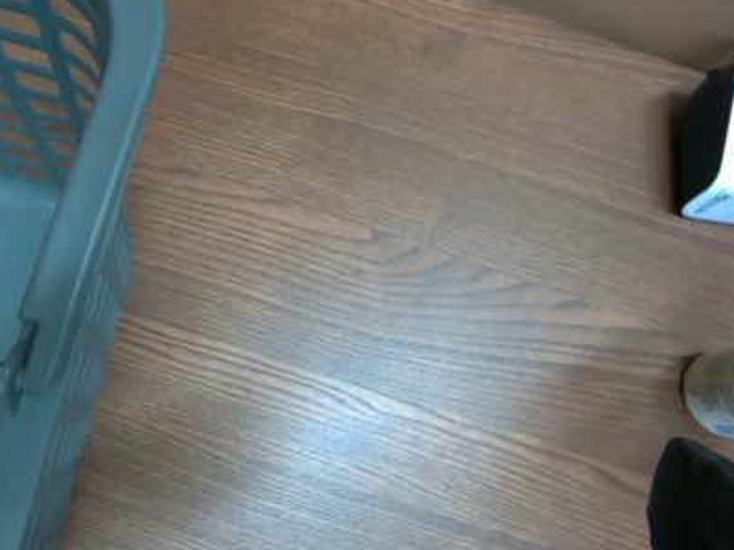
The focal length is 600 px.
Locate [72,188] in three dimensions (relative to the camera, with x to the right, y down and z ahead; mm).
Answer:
(-86, -25, 165)

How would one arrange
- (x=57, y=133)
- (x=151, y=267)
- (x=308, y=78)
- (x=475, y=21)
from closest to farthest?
(x=57, y=133) < (x=151, y=267) < (x=308, y=78) < (x=475, y=21)

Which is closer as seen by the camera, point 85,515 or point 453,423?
point 85,515

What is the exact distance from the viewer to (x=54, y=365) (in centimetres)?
16.0

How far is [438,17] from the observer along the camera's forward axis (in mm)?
547

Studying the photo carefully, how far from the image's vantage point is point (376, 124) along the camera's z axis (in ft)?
1.667

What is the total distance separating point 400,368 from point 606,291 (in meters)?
0.189

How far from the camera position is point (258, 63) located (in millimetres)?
497

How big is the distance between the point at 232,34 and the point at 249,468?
1.163 ft

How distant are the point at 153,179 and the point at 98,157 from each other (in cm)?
30.1

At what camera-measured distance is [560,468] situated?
0.476m

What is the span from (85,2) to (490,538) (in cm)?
42.8

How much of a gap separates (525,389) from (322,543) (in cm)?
19.3

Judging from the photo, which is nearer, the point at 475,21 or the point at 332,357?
the point at 332,357

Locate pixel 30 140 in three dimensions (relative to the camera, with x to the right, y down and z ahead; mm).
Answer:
(-212, -85, 352)

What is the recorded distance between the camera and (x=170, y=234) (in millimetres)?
447

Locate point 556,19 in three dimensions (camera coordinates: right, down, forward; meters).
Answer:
(0.174, -0.238, 0.575)

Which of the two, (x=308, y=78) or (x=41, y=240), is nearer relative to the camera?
(x=41, y=240)

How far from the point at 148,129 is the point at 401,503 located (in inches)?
13.68

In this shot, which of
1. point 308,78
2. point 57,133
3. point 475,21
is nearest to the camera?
point 57,133

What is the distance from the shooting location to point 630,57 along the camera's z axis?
581 millimetres

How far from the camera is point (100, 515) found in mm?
393

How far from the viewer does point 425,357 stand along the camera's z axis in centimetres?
47.2
